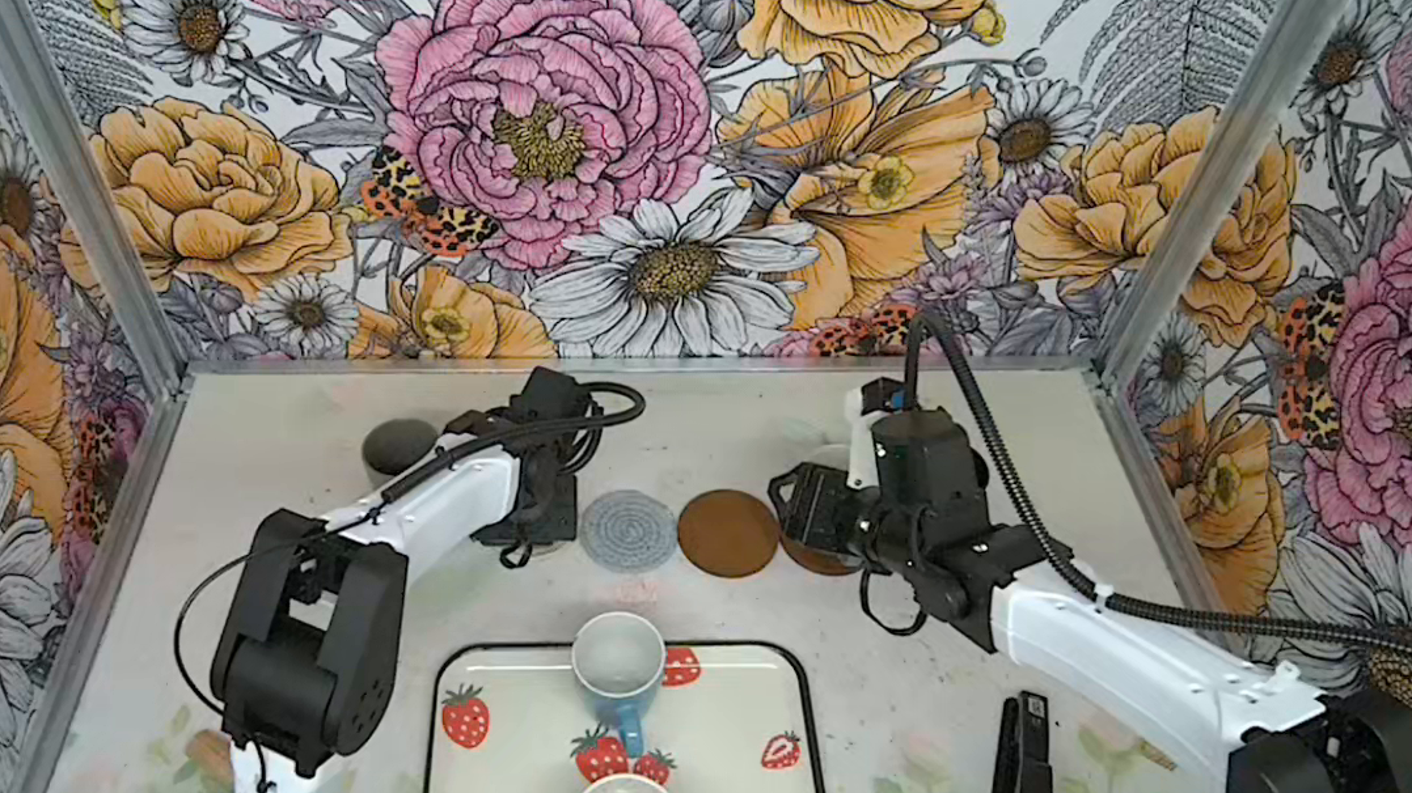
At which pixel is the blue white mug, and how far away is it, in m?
(620, 656), 0.928 m
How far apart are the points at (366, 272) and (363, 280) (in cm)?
1.3
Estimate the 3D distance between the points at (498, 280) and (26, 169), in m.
0.498
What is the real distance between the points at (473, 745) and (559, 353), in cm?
55.3
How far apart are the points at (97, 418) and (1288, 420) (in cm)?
125.7
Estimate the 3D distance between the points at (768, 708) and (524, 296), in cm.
57.2
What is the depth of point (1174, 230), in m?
1.121
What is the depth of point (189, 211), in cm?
111.4
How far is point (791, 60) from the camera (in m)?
0.991
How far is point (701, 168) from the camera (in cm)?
107.9
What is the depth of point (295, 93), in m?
1.012
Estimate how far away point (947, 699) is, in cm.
96.0
